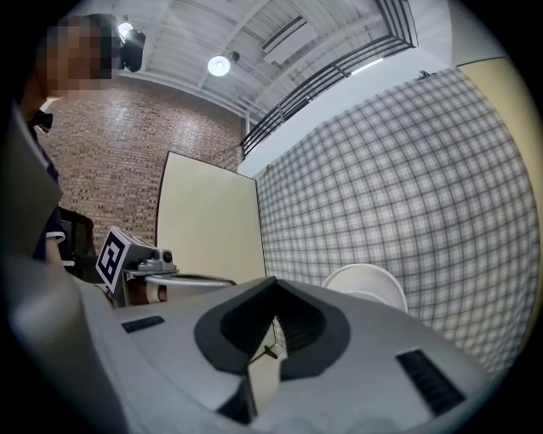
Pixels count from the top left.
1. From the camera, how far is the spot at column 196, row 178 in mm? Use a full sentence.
Seen from the camera, the spot at column 196, row 178 lies at a depth of 914 mm.
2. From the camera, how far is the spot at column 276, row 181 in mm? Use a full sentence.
Seen from the camera, the spot at column 276, row 181 lies at a depth of 1104 mm.
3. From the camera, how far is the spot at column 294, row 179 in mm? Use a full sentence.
Seen from the camera, the spot at column 294, row 179 lies at a depth of 926 mm.
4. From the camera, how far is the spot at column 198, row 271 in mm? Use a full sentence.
Seen from the camera, the spot at column 198, row 271 lies at a depth of 801 mm.
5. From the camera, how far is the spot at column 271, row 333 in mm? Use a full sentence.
Seen from the camera, the spot at column 271, row 333 lies at a depth of 1032 mm.
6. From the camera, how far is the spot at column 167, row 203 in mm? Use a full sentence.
Seen from the camera, the spot at column 167, row 203 lies at a depth of 737 mm.
